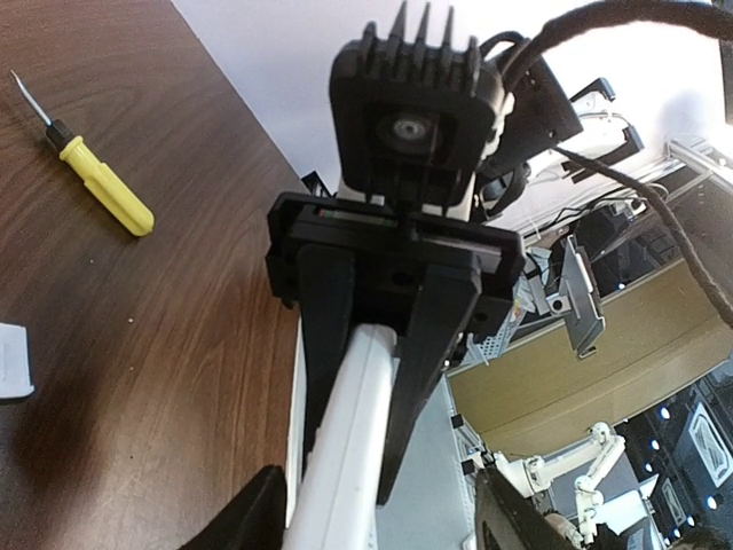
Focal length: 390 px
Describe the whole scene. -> A black robot gripper with a camera on it holds a smooth white object beside a brown wood-grain table, where a yellow-handled tool and part of a white object lie. The view is tilted, and the tips of the viewing gripper's own black fingers show at the bottom. In the background are cables, other equipment, a white robot arm and windows with lights showing in them.
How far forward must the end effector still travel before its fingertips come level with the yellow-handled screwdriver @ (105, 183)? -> 13.8 centimeters
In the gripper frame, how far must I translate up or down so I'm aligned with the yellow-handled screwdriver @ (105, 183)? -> 6.5 centimeters up
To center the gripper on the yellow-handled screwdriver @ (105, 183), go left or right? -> left
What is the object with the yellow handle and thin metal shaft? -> It is a screwdriver.
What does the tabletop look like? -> It is a dark brown surface with a wood-grain look.
